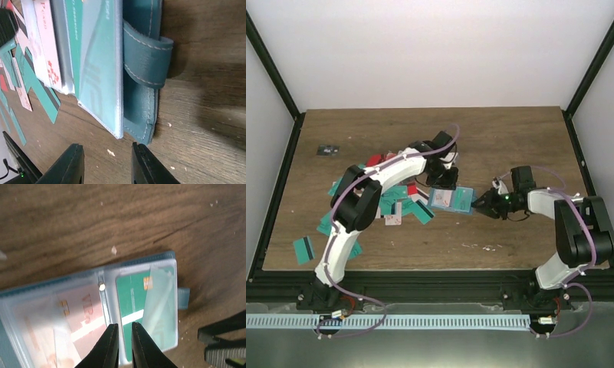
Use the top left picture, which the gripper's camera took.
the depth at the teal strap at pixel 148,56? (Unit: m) Maybe 0.087 m.
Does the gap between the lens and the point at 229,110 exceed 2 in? yes
